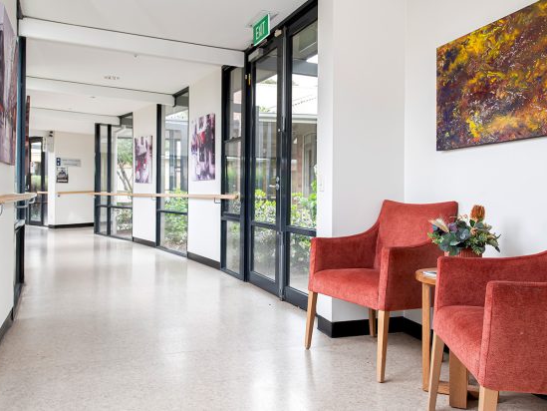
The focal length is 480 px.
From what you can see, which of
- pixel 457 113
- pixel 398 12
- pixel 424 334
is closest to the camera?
pixel 424 334

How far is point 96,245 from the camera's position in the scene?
9.16m

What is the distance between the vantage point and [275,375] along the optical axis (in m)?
2.76

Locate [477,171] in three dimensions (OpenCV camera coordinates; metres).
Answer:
(1.29, -0.22, 3.03)

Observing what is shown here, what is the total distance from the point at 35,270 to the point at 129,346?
370 cm

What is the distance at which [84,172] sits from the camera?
1314 cm

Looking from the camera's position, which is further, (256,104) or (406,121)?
(256,104)

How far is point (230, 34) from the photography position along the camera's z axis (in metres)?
5.12

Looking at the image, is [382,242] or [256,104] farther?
[256,104]

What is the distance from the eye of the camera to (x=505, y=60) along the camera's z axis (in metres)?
2.75

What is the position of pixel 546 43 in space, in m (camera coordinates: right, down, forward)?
(1.43, -0.85, 2.48)

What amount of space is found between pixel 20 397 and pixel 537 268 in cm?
262

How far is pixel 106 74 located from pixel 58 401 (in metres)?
5.38

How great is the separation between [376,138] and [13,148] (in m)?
2.75

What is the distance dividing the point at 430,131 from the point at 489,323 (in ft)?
6.87

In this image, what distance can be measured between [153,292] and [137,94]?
4.06 meters

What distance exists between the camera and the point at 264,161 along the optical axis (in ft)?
17.3

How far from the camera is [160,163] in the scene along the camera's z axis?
8693 mm

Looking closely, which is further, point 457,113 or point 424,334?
point 457,113

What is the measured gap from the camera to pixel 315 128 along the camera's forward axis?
4154 mm

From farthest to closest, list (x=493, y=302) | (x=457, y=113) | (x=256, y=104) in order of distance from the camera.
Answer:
(x=256, y=104)
(x=457, y=113)
(x=493, y=302)

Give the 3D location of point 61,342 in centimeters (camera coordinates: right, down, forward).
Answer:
(-146, 94, 338)

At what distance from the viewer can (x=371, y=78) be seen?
371cm
